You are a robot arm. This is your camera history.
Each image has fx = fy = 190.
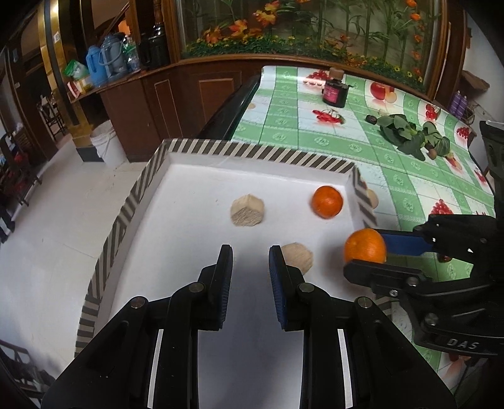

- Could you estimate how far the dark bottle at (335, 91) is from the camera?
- 34.5 centimeters
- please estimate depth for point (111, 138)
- 122.6 centimeters
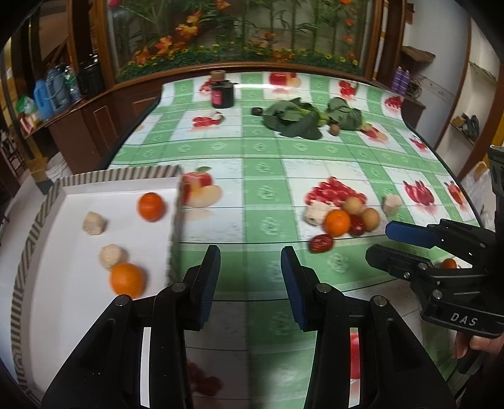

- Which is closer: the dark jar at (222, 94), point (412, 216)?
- point (412, 216)
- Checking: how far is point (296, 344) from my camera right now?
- 13.0 centimeters
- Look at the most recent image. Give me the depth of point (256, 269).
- 17.8 centimeters
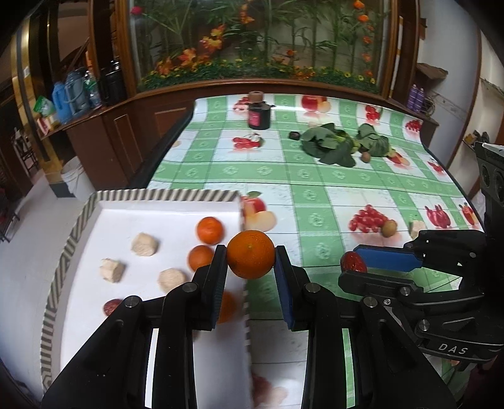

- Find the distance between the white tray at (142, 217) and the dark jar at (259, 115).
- 33.3 centimeters
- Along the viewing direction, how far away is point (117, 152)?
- 111.0 centimeters
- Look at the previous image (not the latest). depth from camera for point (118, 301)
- 6.2 centimeters
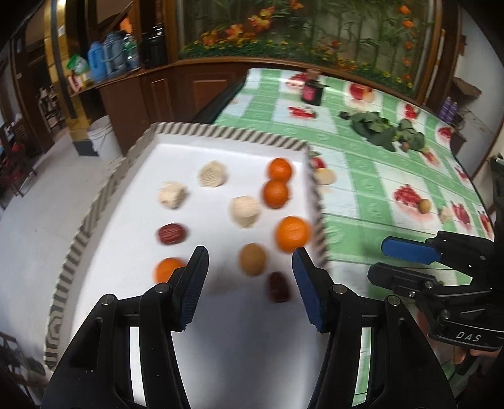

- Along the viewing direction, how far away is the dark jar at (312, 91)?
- 39.9 centimeters
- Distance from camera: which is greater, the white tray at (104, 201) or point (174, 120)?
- point (174, 120)
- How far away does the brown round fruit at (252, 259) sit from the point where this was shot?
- 15.0 centimeters
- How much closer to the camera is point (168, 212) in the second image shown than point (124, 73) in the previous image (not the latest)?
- 61.7 centimeters
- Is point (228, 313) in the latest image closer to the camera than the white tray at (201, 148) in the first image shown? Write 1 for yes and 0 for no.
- 1
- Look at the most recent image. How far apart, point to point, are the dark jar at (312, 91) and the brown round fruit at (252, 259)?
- 43.5 centimeters
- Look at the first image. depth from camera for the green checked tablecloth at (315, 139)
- 28.5 centimeters
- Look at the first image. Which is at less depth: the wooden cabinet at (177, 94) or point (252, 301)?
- point (252, 301)
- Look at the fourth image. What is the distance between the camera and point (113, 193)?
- 17.4 centimeters
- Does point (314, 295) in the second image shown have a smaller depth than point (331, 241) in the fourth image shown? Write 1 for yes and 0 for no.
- 1
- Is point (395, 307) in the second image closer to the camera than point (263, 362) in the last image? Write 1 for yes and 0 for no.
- 0
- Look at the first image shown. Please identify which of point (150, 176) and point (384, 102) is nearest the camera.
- point (150, 176)
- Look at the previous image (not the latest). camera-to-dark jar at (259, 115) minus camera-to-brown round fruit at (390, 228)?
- 19.7 centimeters
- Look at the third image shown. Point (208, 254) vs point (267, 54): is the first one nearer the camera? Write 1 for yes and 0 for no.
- 1
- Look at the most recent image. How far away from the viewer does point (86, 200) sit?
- 111.3 centimeters
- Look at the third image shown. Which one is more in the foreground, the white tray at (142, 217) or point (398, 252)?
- point (398, 252)
